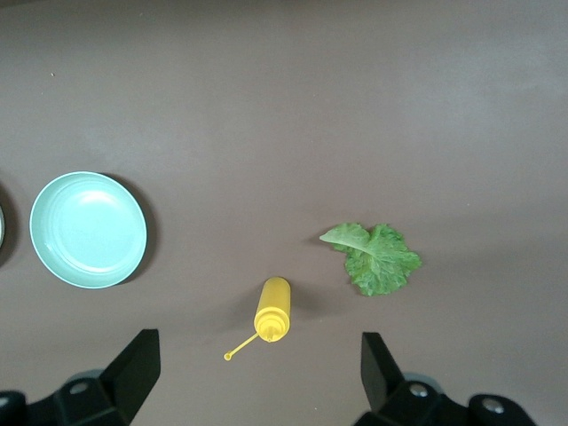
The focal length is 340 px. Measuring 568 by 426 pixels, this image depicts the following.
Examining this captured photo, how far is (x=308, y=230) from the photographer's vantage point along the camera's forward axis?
0.58 meters

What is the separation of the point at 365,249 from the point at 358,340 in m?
0.17

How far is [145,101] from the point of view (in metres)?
0.56

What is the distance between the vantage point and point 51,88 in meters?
0.56

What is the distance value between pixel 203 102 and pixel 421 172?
37.1cm

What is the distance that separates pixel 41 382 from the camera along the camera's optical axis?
63.9 cm

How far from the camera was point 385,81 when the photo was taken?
538mm

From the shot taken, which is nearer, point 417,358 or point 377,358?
point 377,358

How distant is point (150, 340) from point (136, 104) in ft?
1.70

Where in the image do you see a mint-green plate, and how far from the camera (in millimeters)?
(89, 228), 586 millimeters

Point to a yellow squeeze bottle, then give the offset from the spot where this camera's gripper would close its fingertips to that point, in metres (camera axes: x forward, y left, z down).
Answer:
[273,309], offset (0.291, 0.005, 0.066)

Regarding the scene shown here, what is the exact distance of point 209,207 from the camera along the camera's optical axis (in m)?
0.58

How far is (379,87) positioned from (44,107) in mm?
551

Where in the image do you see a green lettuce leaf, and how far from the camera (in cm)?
(378, 258), 55.9 cm

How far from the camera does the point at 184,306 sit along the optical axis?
606 millimetres

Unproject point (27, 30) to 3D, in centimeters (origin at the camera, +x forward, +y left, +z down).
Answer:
(55.0, 41.8, -29.7)

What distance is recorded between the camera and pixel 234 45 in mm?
540

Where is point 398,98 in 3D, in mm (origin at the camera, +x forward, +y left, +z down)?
(541, -177, -184)

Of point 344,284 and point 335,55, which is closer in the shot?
point 335,55
